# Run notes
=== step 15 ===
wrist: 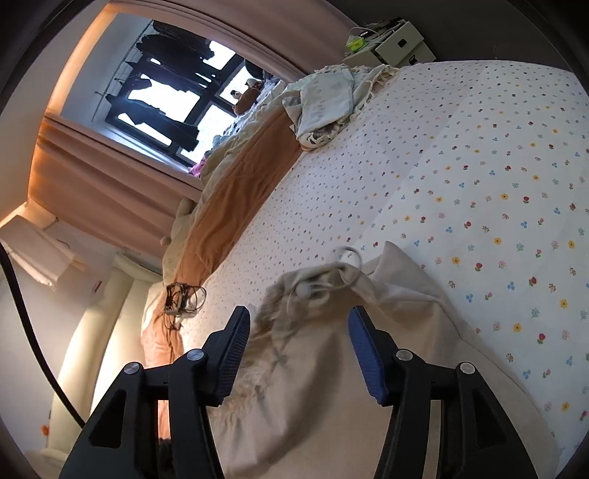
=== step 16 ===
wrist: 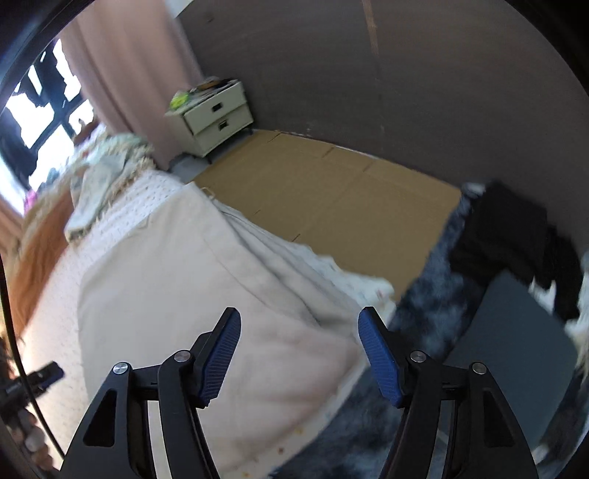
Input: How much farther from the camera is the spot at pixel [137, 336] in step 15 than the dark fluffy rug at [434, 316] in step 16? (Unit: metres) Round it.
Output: 0.64
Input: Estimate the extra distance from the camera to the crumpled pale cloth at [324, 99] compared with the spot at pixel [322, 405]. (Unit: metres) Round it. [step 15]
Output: 0.39
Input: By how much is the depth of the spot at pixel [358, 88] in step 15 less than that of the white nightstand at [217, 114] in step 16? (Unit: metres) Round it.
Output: 0.61
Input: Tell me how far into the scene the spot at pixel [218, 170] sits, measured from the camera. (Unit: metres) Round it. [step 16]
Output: 1.24
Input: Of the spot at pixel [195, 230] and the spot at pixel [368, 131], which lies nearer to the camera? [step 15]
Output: spot at pixel [368, 131]
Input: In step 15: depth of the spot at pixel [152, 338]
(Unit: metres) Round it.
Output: 1.02
